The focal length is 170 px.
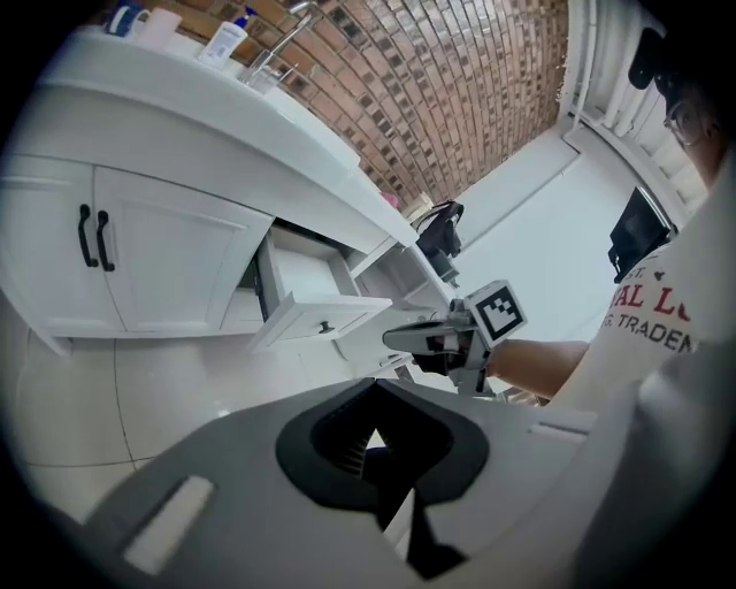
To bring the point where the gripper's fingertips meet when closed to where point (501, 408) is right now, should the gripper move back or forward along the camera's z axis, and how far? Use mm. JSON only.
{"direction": "back", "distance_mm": 53}

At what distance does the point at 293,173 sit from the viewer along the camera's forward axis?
0.790 feet

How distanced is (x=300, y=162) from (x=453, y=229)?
106.6 cm

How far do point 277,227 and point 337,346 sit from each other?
34.41 inches

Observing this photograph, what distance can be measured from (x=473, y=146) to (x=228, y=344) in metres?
2.135

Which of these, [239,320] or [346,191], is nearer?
[346,191]

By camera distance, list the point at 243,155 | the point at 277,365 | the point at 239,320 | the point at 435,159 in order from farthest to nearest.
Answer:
the point at 435,159 > the point at 277,365 > the point at 239,320 > the point at 243,155

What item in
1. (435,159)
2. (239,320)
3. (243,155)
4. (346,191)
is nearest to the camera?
(243,155)

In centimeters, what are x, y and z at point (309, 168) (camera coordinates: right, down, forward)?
(-9.2, -18.7, 22.5)

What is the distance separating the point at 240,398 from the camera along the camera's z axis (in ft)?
1.660

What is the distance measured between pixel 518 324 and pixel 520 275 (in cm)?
156.9

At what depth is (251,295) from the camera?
1.468ft

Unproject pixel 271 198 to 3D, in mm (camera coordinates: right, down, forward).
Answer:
(-174, -164, 262)

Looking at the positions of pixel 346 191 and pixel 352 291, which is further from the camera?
pixel 352 291

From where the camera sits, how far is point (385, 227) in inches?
17.86

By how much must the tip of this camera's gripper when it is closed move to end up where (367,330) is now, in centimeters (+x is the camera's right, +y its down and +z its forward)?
(-2.6, 18.1, 89.1)

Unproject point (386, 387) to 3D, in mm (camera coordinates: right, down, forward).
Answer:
(9, 55, 91)

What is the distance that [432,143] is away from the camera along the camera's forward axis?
0.963 metres

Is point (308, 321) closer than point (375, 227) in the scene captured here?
Yes

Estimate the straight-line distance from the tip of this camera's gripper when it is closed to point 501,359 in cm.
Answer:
21.3

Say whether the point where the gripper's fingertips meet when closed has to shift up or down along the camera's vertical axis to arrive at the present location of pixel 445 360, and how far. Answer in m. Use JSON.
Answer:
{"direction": "down", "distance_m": 0.049}

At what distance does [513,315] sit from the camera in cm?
18.1

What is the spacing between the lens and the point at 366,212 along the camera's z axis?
1.230ft

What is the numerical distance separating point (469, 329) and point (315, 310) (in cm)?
25.0

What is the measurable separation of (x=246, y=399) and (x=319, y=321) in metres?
0.535

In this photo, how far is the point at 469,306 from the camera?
195 millimetres

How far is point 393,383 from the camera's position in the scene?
0.095 m
